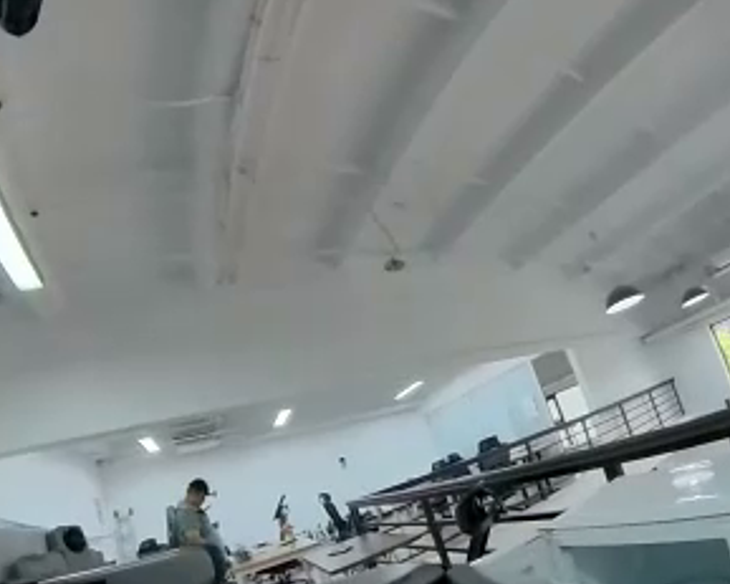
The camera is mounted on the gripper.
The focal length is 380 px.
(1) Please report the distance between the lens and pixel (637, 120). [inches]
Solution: It's roughly 144.3 in from the lens.
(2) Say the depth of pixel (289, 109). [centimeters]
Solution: I'd say 305.0 cm.
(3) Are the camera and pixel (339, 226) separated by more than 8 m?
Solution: no
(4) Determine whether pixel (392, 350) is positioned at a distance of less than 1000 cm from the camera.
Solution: yes
